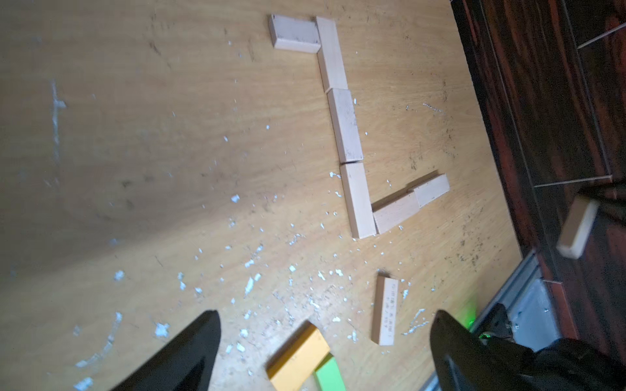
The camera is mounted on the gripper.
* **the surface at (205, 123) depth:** 21.3 cm.
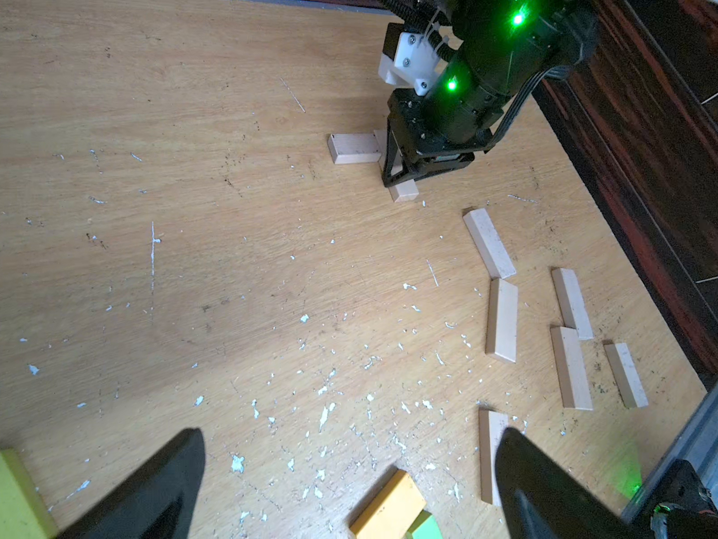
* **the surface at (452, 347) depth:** 33.0 cm.
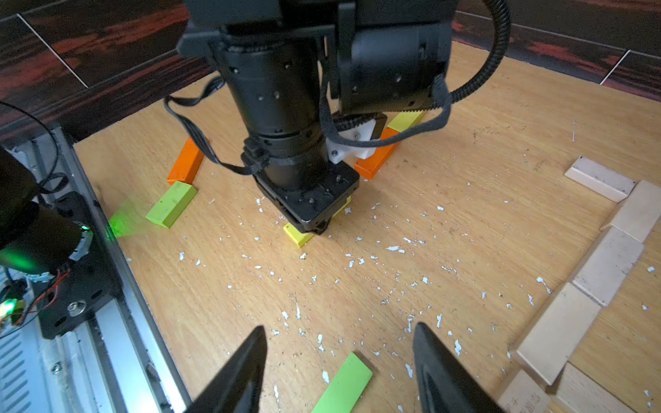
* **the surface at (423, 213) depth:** 29.2 cm.
